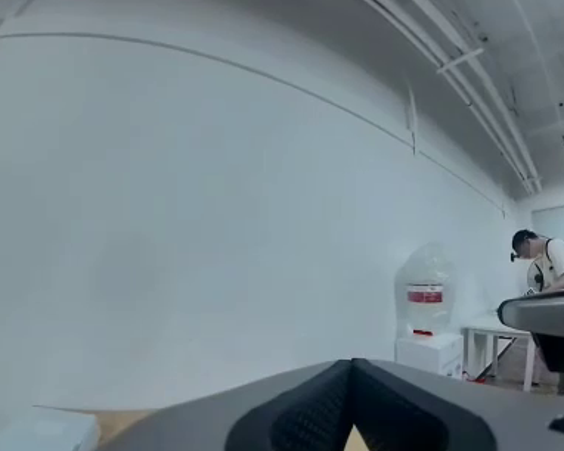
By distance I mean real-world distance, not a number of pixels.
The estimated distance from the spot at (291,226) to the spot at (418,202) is 997 mm.
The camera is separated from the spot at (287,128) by 1030 mm.
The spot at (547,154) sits 2102 mm from the camera.
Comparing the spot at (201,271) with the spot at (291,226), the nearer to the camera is the spot at (201,271).
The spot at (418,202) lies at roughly 1343 mm from the camera.
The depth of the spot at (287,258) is 903 mm.
